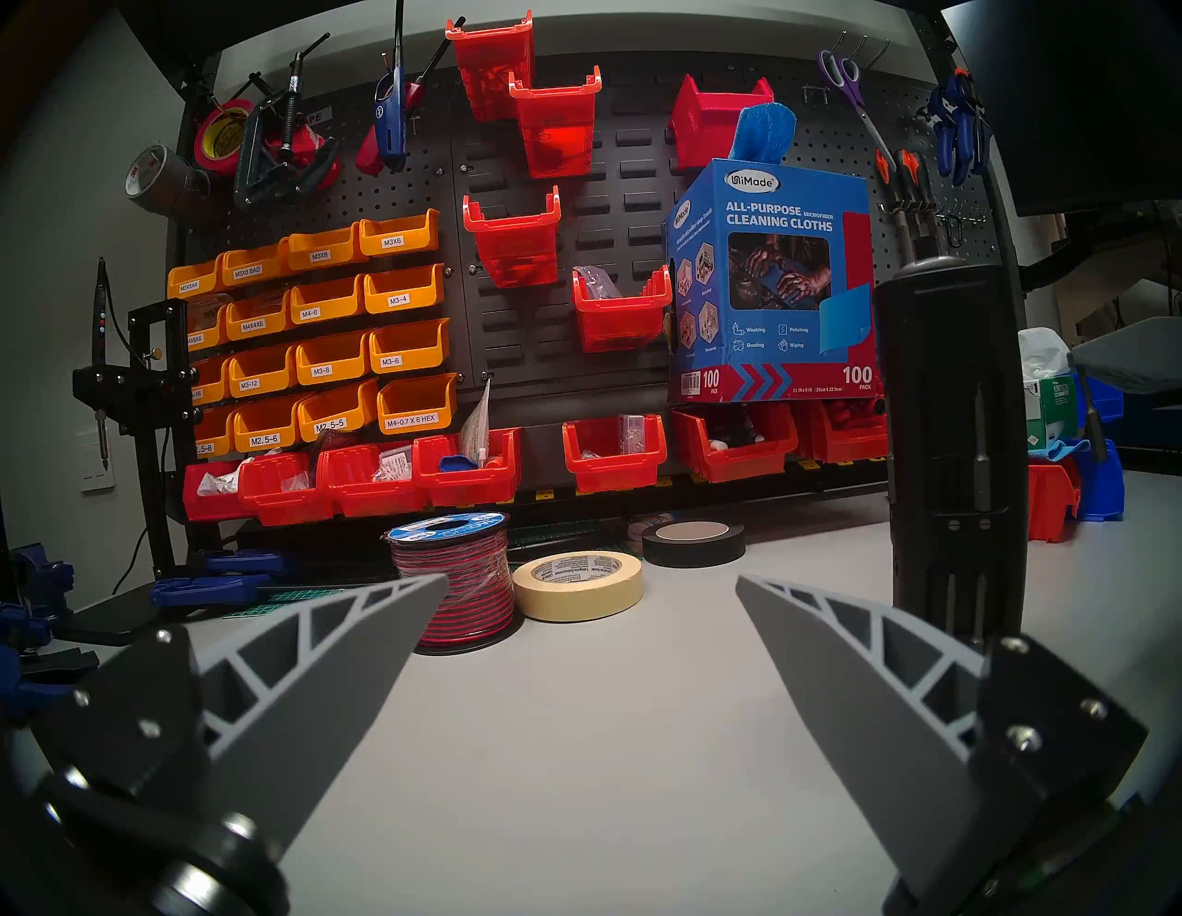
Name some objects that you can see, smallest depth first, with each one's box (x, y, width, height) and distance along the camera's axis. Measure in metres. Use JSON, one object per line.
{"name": "beige masking tape roll", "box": [513, 551, 130, 71], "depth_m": 0.352}
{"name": "blue cleaning cloths box", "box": [666, 159, 215, 244], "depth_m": 0.418}
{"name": "black tape roll", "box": [642, 521, 104, 47], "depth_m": 0.439}
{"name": "red plastic bin", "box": [239, 452, 95, 74], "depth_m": 0.458}
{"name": "red plastic bin", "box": [562, 414, 105, 79], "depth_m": 0.458}
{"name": "red plastic bin", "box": [412, 428, 109, 78], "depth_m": 0.459}
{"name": "red plastic bin", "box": [182, 460, 71, 62], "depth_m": 0.462}
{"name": "red plastic bin", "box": [445, 10, 89, 111], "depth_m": 0.463}
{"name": "red plastic bin", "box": [792, 398, 97, 65], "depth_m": 0.470}
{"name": "red plastic bin", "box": [318, 443, 110, 74], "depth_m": 0.476}
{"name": "red plastic bin", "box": [508, 66, 94, 112], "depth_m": 0.478}
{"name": "red plastic bin", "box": [671, 402, 128, 81], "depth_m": 0.478}
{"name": "red plastic bin", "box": [463, 185, 98, 104], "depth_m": 0.482}
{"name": "red plastic bin", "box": [573, 265, 99, 88], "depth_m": 0.483}
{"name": "red plastic bin", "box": [670, 75, 104, 94], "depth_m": 0.504}
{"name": "purple scissors", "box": [817, 49, 80, 124], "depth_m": 0.527}
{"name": "black pegboard", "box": [185, 52, 816, 347], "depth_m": 0.616}

